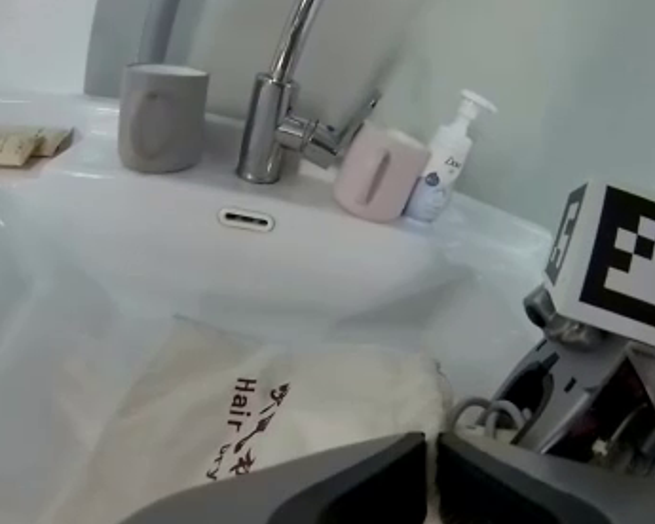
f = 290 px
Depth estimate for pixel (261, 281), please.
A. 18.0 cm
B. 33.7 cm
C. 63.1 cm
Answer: B.
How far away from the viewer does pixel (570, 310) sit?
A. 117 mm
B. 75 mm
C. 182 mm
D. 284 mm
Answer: B.
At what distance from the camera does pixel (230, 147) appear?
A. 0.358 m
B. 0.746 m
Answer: A.
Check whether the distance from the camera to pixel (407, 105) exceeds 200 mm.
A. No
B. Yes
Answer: B.
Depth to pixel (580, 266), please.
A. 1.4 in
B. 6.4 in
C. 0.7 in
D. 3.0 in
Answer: D.
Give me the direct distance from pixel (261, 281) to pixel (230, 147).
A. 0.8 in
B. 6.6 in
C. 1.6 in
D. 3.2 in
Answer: B.
